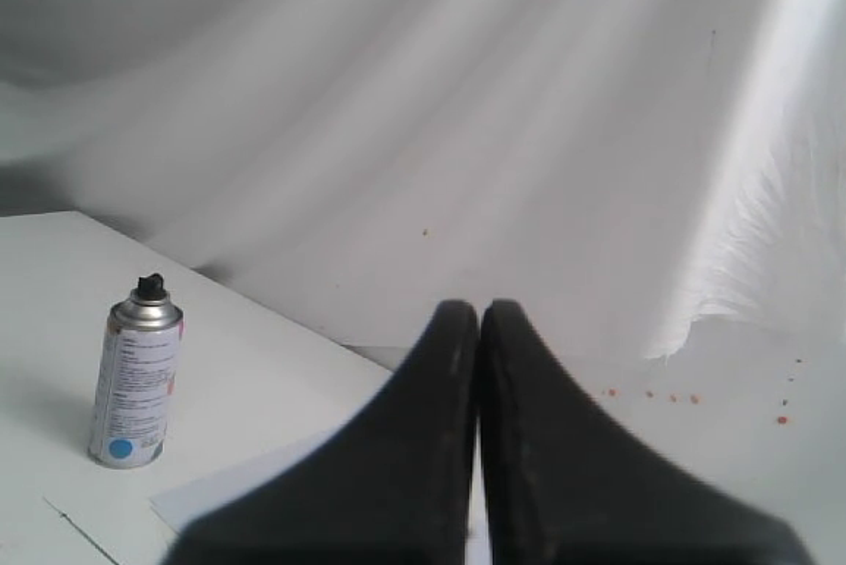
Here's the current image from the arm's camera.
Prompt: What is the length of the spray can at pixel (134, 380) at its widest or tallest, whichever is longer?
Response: about 17.1cm

